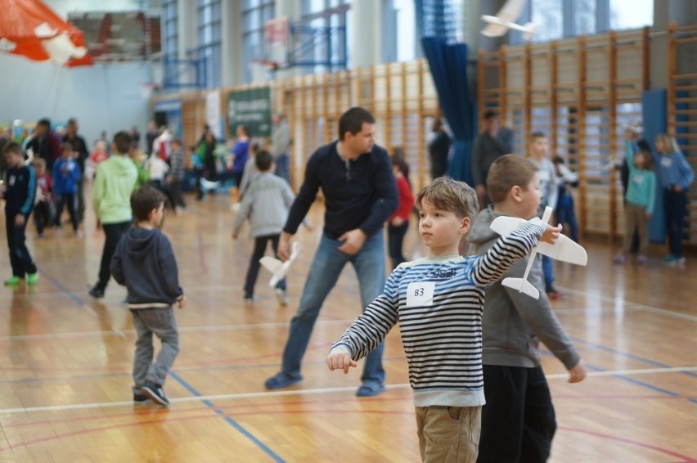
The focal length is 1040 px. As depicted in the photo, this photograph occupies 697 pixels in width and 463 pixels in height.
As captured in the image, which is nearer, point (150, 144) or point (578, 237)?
point (578, 237)

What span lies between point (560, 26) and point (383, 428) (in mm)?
12665

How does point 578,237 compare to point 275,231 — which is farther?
point 578,237

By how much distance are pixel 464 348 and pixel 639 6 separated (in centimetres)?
1321

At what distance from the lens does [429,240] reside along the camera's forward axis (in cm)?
322

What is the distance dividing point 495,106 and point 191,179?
14.6 m

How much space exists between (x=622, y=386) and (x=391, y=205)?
6.11ft

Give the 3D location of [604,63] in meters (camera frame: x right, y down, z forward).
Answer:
(3.80, -2.49, 15.34)

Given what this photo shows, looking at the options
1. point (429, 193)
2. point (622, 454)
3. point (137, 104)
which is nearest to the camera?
point (429, 193)

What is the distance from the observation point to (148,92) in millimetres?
37500

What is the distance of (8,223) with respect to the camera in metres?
11.2

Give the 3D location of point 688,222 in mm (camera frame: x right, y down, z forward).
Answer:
(4581, -127, 13969)

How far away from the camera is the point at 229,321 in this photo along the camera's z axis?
9.17 m

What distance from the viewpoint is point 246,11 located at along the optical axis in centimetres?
3228

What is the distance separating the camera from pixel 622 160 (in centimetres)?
1509

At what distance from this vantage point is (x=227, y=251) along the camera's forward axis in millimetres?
14820

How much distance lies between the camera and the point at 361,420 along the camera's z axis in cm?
581

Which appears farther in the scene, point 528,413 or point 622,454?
point 622,454

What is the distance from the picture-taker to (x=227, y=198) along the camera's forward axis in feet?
89.0

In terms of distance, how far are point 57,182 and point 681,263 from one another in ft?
33.7

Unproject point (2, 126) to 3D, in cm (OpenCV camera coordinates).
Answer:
(-1018, -309, 3047)

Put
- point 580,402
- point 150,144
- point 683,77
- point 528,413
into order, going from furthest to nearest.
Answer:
point 150,144 > point 683,77 > point 580,402 > point 528,413

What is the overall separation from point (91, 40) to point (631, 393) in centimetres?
1819
